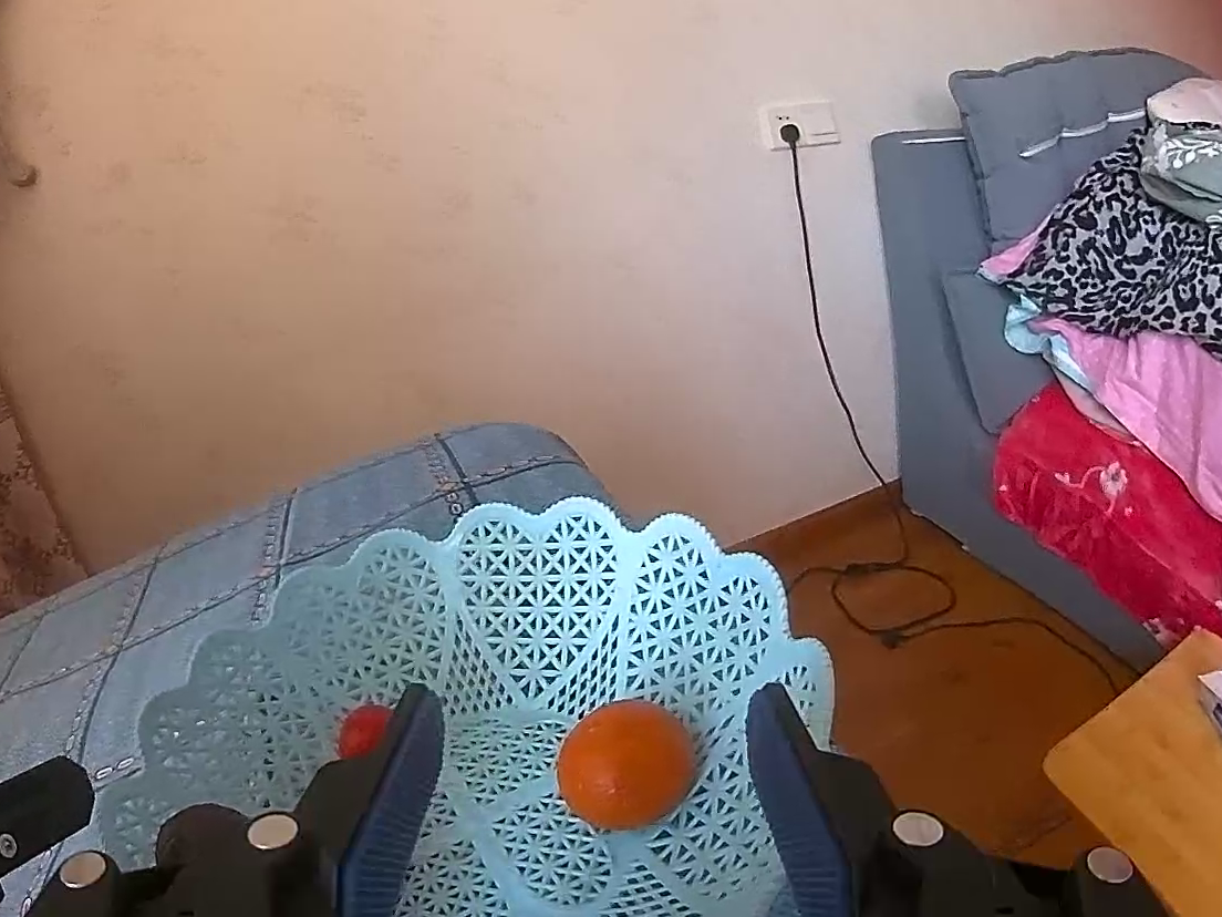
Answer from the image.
Query: Looking at the picture, what's the actual width of the orange, in m? Roughly is fine. Number only.
Result: 0.04
